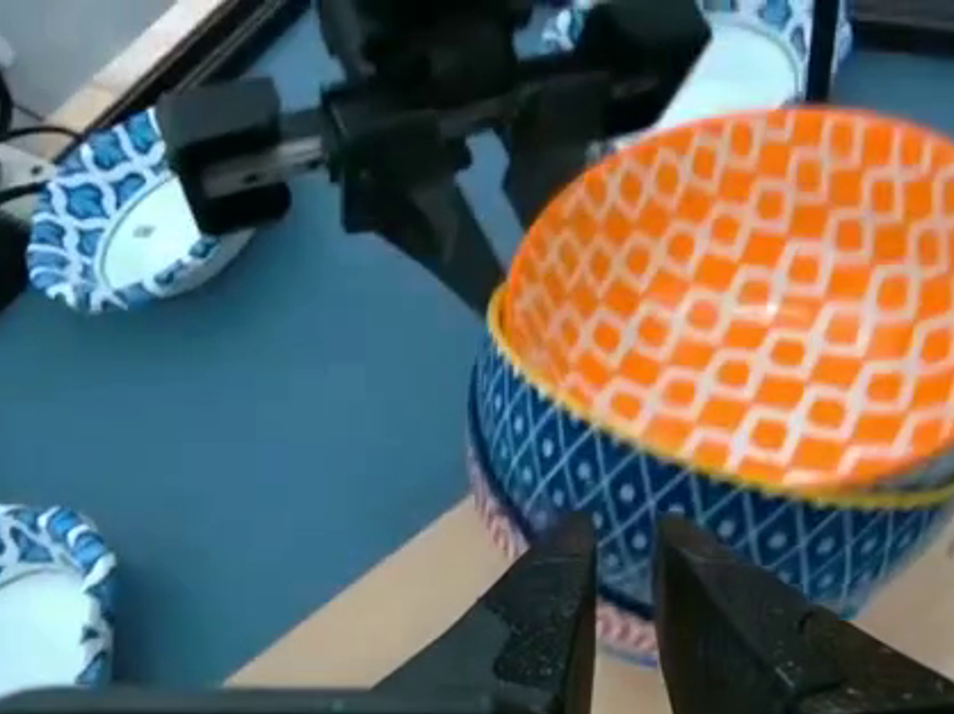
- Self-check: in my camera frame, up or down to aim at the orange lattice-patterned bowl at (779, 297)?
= up
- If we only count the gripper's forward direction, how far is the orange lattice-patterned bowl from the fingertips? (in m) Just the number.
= 0.091
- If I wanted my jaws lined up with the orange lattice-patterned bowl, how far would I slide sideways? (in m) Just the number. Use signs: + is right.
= +0.045
